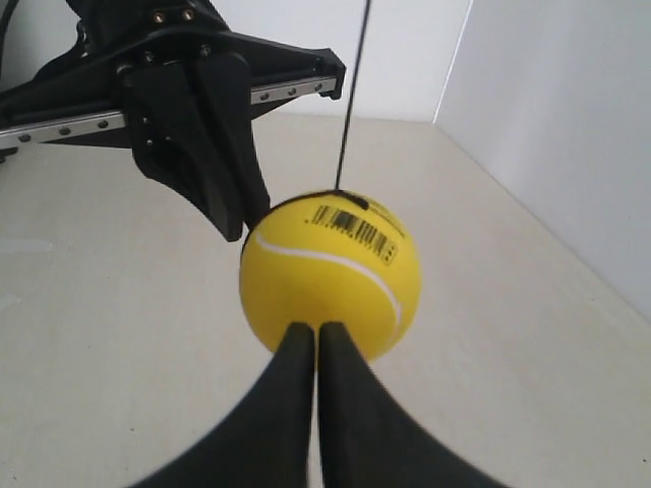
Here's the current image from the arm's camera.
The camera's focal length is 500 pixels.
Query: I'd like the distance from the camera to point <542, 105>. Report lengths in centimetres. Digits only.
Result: 69.9
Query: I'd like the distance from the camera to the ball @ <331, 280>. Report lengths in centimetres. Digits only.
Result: 12.2
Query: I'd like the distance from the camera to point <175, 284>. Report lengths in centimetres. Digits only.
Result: 46.4
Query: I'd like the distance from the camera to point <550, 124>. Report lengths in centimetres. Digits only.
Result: 68.3
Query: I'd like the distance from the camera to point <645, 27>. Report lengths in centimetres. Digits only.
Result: 54.8
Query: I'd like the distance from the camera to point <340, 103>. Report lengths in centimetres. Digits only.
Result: 92.7
